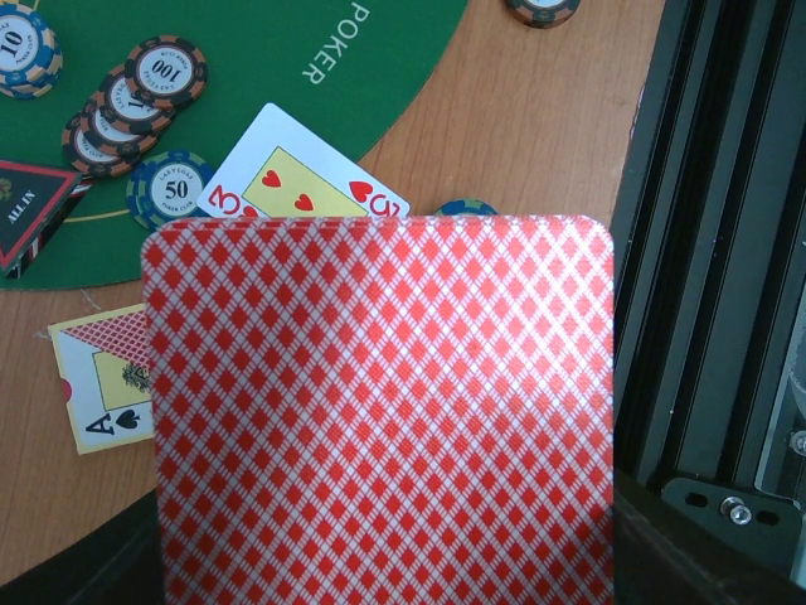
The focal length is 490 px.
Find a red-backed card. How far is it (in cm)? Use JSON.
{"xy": [382, 393], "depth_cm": 6.7}
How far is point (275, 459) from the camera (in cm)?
6.6
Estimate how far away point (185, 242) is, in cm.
6.4
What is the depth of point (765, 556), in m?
0.24
